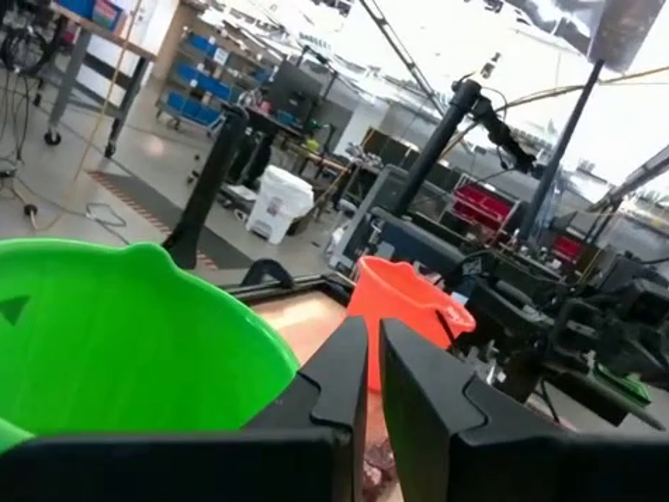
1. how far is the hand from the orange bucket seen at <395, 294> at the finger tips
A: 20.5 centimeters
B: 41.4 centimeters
B: 41.4 centimeters
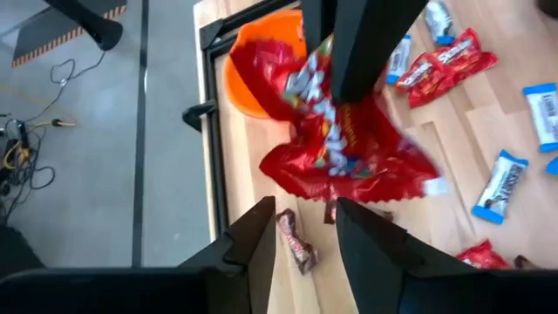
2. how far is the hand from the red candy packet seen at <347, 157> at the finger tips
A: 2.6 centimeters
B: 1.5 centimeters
A: 2.6 centimeters
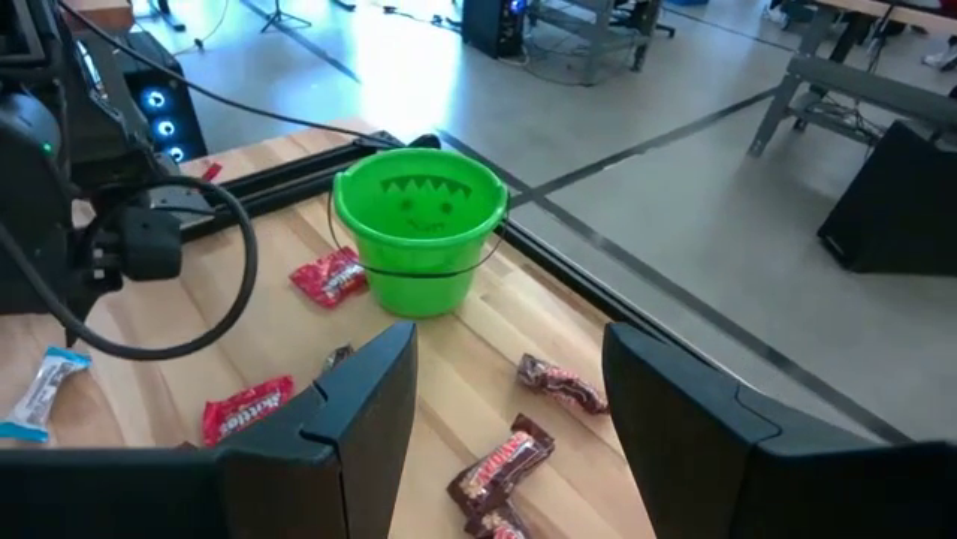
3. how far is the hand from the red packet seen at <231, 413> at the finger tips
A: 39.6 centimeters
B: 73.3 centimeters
A: 39.6 centimeters
